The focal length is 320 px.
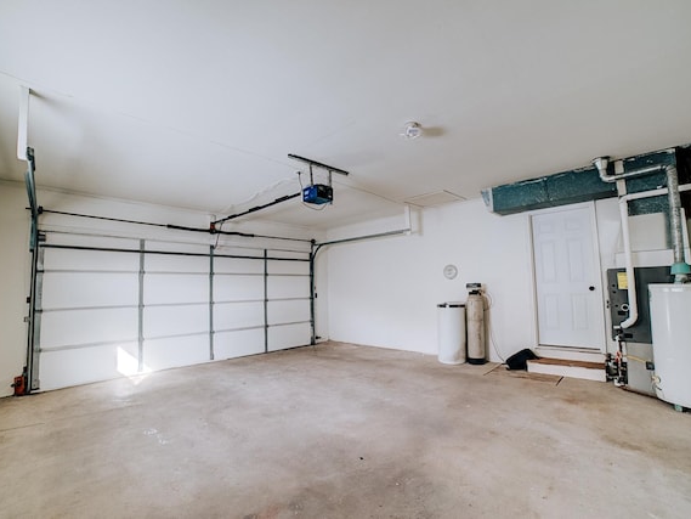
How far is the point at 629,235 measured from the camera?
3912mm

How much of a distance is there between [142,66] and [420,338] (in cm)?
584

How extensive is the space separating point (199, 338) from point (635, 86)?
673 centimetres

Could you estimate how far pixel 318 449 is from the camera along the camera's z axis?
253 centimetres

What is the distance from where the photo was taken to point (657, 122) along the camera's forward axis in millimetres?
3025

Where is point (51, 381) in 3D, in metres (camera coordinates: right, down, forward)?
(-4.13, 1.71, 4.44)

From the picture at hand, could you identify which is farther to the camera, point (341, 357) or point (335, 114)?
point (341, 357)

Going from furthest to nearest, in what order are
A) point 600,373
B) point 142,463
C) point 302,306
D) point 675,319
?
point 302,306
point 600,373
point 675,319
point 142,463

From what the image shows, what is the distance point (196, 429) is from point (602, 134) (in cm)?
501

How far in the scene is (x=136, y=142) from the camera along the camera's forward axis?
3.25 meters

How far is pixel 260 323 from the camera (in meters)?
6.87

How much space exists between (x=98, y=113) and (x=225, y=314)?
4353mm

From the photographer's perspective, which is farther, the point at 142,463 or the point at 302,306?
the point at 302,306

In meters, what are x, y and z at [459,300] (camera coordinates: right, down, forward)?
(2.10, 0.77, 5.81)

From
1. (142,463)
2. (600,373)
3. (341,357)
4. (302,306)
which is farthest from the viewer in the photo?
(302,306)

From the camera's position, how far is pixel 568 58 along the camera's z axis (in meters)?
2.13

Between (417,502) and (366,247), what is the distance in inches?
232

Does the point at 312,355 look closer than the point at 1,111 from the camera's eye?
No

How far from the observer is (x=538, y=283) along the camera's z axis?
4975mm

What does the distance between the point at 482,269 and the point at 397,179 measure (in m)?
2.37

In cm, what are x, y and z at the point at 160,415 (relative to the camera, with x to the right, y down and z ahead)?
(-198, 167, 338)

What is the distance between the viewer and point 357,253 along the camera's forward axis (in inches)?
302

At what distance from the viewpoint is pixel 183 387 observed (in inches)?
173
